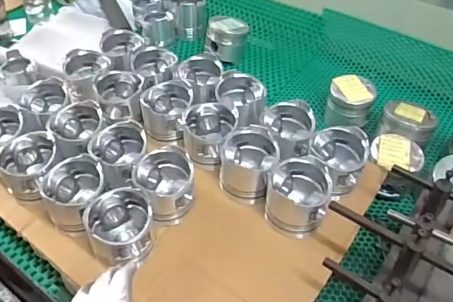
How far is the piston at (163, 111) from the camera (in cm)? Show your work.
Edge pixels: (171, 79), (171, 143)
True span: about 11.5 cm
Apparent span = 143 - 79 = 64 px
Focal length: about 440 px
Depth = focal length * true span / apparent span = 440 * 11.5 / 64 = 79.1 cm
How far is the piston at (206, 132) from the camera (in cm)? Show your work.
Edge pixels: (222, 104), (195, 164)
True span: about 11.5 cm
Apparent span = sqrt((222 - 195)^2 + (164 - 104)^2) = 66 px
Depth = focal length * true span / apparent span = 440 * 11.5 / 66 = 76.7 cm
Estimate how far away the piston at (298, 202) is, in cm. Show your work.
Edge pixels: (298, 157), (298, 237)
True span: about 12.1 cm
Apparent span = 237 - 157 = 80 px
Depth = focal length * true span / apparent span = 440 * 12.1 / 80 = 66.5 cm
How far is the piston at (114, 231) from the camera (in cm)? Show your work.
Edge pixels: (118, 188), (118, 266)
True span: about 11.2 cm
Apparent span = 266 - 188 = 78 px
Depth = focal length * true span / apparent span = 440 * 11.2 / 78 = 63.2 cm
